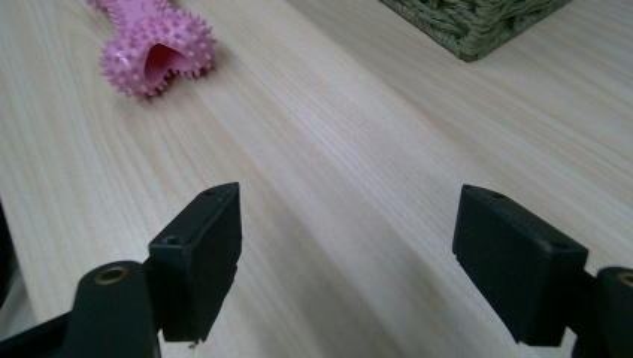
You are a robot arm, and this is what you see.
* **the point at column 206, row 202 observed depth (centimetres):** 8.2
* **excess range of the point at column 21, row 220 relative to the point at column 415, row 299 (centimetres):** 3.2
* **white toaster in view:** no
